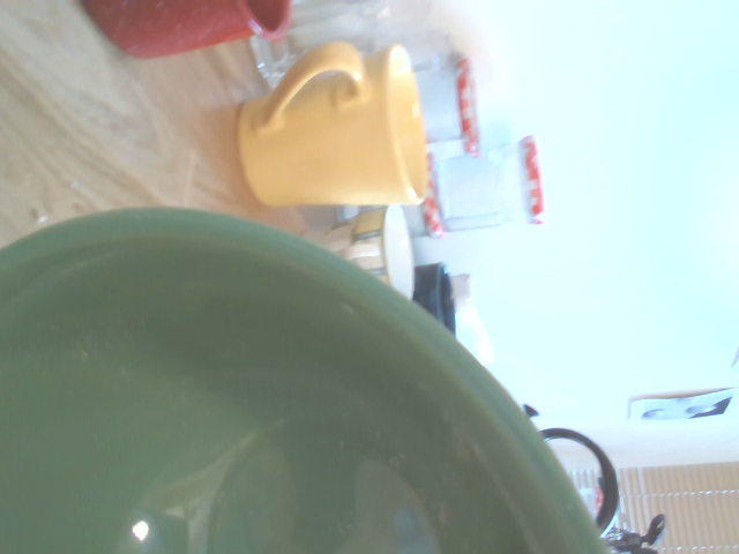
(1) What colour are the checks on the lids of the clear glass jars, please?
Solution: Red and white.
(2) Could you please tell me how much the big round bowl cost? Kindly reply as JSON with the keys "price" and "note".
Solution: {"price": null, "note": "The price of the bowl can't be told from the photo."}
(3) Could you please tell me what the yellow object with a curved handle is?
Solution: It is a mug.
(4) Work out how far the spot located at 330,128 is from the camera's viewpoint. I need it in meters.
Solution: Roughly 0.430 metres
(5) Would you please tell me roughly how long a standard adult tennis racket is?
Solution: A standard adult tennis racket is about 69 centimetres (27 inches) long.
